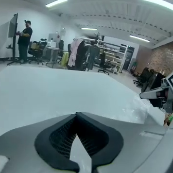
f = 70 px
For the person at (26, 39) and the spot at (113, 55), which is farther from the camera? The spot at (113, 55)
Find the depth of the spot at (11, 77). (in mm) 217 mm
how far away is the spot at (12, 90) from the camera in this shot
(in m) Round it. 0.18 m
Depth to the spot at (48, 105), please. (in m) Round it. 0.20 m
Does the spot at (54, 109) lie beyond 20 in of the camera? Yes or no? No
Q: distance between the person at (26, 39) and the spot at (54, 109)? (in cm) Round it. 287 cm
